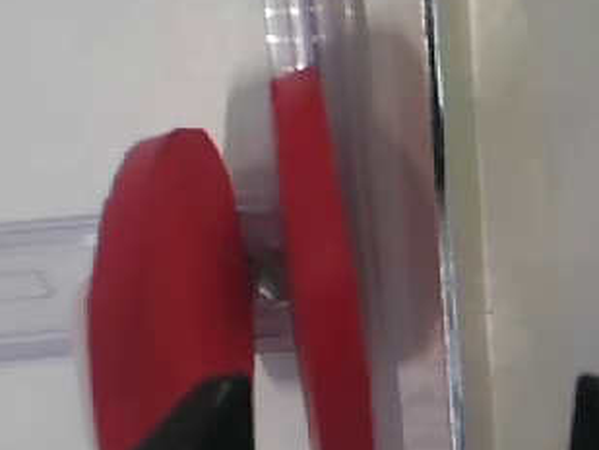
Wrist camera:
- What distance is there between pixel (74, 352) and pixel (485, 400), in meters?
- 0.101 m or so.
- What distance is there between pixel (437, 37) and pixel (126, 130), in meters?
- 0.075 m or so.
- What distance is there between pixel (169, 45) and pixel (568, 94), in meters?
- 0.091 m or so.
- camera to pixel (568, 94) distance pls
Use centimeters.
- It's 21.1 cm away.
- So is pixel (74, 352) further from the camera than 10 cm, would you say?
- yes
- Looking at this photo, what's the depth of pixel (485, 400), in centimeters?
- 23.2 cm or so.
